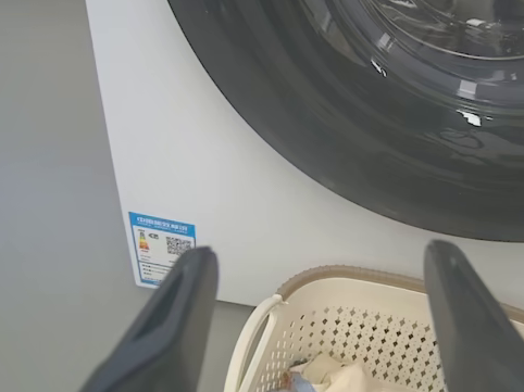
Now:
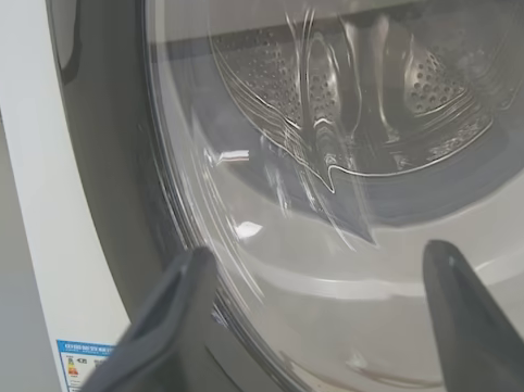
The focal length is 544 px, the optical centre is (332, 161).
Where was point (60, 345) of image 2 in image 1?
[132, 218]
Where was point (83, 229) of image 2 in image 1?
[161, 96]
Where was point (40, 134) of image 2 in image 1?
out of view
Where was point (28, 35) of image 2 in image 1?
out of view
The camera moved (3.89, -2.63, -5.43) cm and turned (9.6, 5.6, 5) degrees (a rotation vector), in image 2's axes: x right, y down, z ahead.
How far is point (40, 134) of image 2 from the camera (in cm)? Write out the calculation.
Match in image 1: out of view, so can't triangulate
Estimated depth ≈ 43.7 cm
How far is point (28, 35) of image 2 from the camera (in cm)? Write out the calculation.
Match in image 1: out of view, so can't triangulate
Estimated depth ≈ 40.3 cm
